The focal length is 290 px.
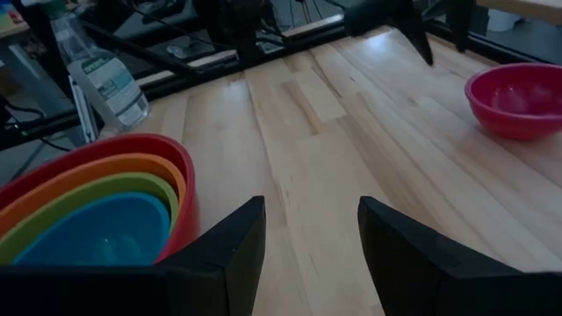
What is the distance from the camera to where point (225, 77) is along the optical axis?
65.6 cm

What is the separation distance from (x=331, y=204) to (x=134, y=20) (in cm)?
121.4

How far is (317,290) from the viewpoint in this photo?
0.248 meters

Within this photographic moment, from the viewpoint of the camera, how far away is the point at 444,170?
31.2 centimetres

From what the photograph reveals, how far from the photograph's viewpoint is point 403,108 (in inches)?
16.22

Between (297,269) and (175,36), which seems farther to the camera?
(175,36)

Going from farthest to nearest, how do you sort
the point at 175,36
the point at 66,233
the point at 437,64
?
the point at 175,36 → the point at 437,64 → the point at 66,233

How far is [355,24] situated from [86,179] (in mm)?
334

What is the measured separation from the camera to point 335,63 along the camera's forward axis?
22.54 inches

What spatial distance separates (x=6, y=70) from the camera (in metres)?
1.932

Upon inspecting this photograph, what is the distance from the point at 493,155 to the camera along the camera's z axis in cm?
31.1

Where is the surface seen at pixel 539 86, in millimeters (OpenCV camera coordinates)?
(301, -86, 332)

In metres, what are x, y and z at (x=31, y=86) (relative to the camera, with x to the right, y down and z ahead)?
(-1.804, -0.526, 2.027)

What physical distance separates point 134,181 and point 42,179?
0.110 meters

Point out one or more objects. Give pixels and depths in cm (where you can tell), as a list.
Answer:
- pink bowl (516,98): 34.0 cm
- clear spray bottle (95,75)

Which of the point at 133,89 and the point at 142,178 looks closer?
the point at 142,178

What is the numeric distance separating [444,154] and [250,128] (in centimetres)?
28.2

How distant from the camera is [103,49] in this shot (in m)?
0.529
